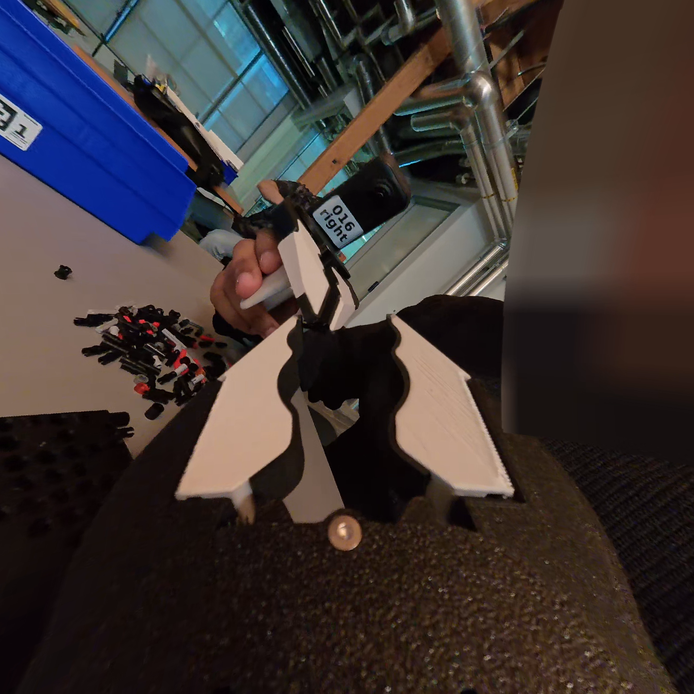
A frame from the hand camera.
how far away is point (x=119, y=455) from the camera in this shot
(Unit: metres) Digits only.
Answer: 0.13
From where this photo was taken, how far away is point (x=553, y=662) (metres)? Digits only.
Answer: 0.04
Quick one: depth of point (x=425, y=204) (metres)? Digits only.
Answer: 3.79
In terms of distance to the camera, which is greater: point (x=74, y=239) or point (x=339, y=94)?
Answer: point (x=339, y=94)
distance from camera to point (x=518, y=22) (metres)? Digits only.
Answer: 2.39
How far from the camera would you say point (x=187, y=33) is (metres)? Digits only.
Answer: 4.61
